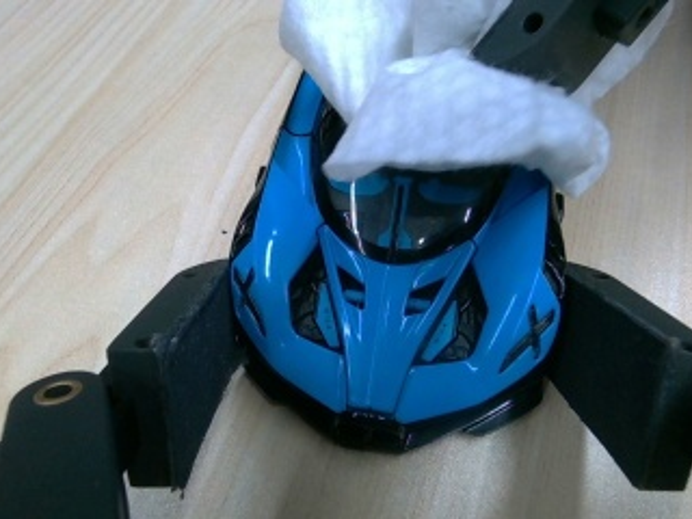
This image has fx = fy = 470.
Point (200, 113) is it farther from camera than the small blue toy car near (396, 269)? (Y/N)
Y
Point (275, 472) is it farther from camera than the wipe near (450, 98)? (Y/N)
Y
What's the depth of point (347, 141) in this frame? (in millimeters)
70 millimeters
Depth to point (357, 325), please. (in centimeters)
8.1 centimeters
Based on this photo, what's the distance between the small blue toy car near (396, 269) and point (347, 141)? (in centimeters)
2.5 centimeters
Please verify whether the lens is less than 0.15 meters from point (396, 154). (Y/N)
Y
